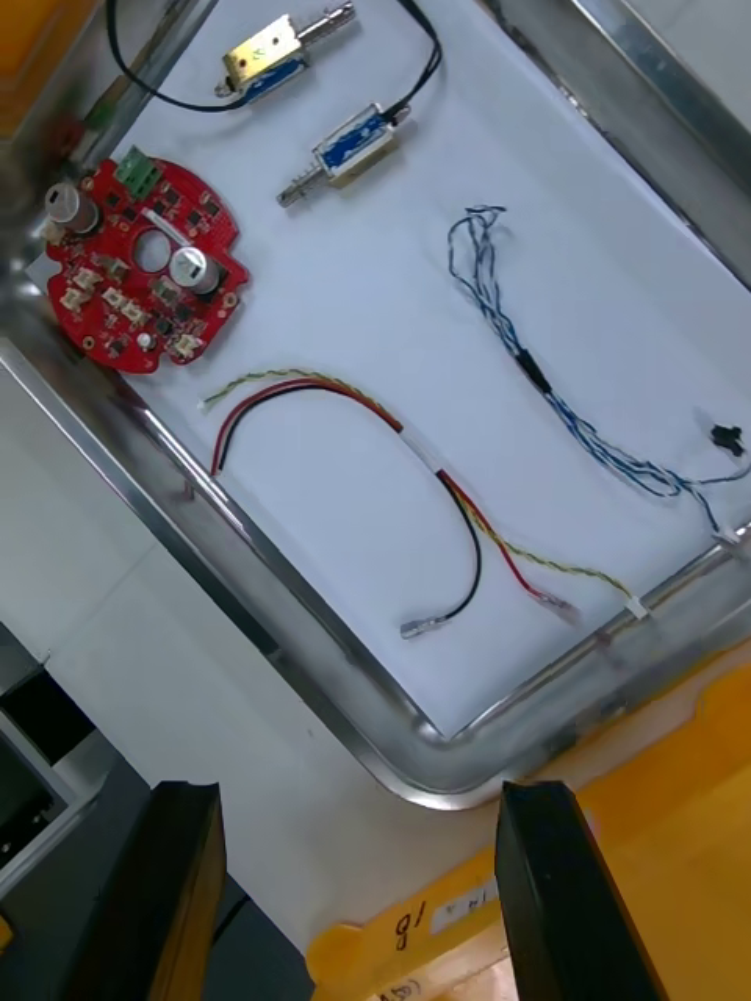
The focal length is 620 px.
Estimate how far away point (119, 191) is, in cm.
26.7
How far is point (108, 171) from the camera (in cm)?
26.7
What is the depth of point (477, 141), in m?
0.236
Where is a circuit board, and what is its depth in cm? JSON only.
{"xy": [102, 297], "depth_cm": 27.2}
